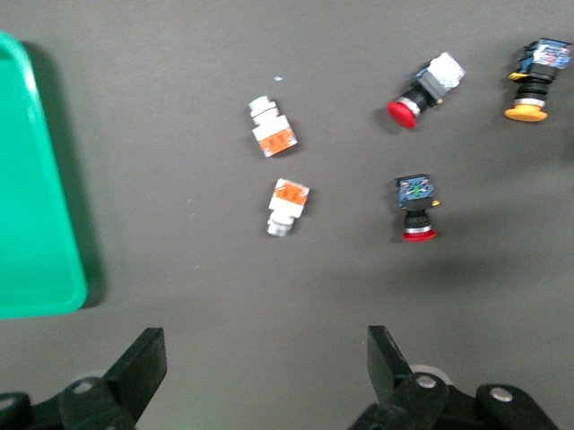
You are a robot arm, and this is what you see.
Question: What distance is the red-capped switches at (416, 207) from the camera at?
Answer: Approximately 394 millimetres.

Question: What distance is pixel (56, 204) from the camera at?
Answer: Approximately 403 millimetres.

Question: What distance is pixel (178, 121) from the camera at?
Answer: Approximately 406 millimetres.

Question: What distance is pixel (169, 305) from the camera at?
Answer: Approximately 464 millimetres.

Question: What distance is pixel (23, 275) from the camera at?
Answer: Approximately 456 millimetres.

Question: What distance is pixel (559, 366) from the camera at?
Answer: Approximately 470 millimetres.

Question: Not the pixel distance, the real one: how far is pixel (186, 270) from the red-capped switches at (416, 207)?
Answer: The distance is about 296 millimetres.

